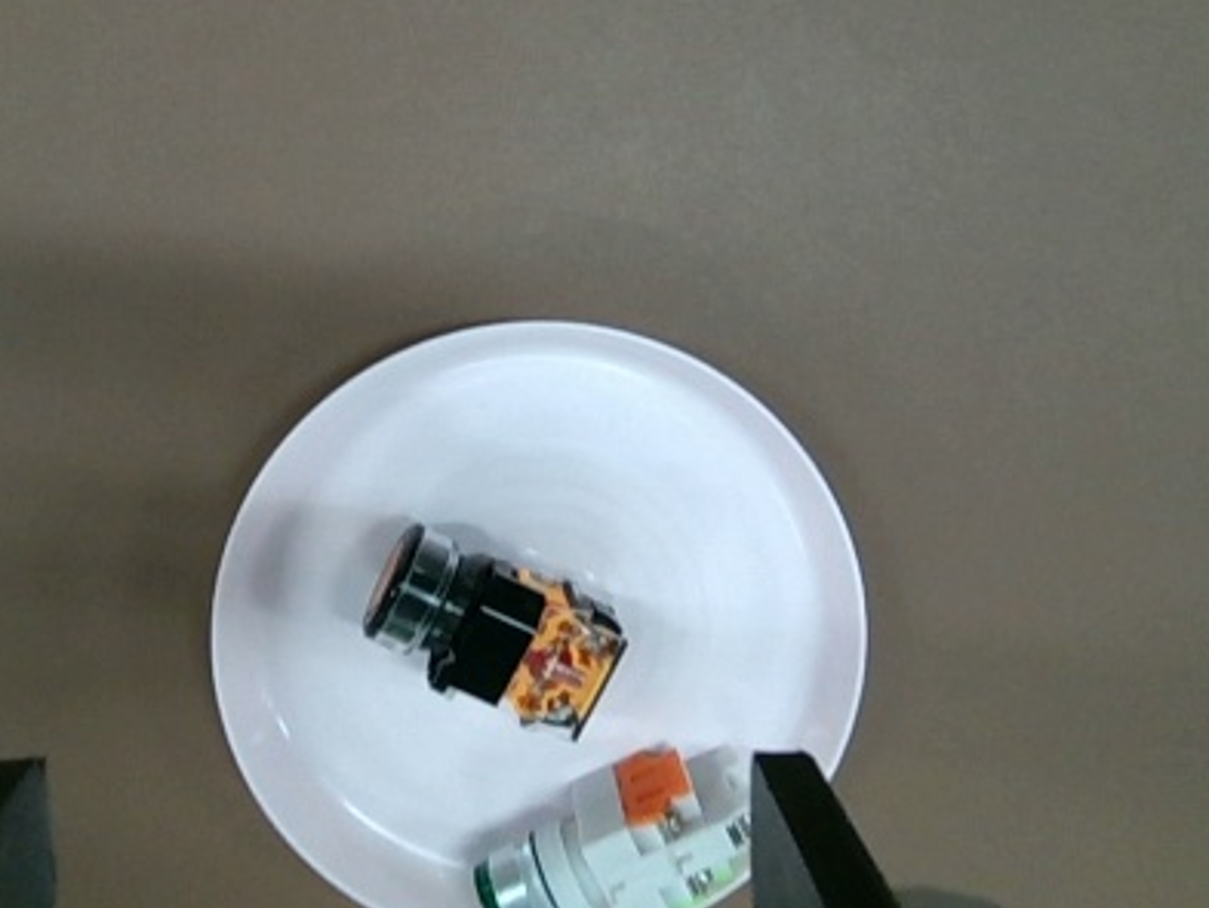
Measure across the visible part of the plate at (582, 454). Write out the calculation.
True span ≈ 18.4 cm
Opposite edges: (278, 830), (777, 420)
Apparent span = √((777 − 278)² + (830 − 420)²) = 646 px
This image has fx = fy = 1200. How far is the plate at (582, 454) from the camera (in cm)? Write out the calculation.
Depth = focal length × true span / apparent span = 1200 × 18.4 / 646 = 34.2 cm
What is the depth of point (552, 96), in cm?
33.4
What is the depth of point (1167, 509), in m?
0.347
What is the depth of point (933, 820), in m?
0.358
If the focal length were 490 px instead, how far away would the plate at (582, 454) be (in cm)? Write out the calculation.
Depth = focal length × true span / apparent span = 490 × 18.4 / 646 = 14.0 cm
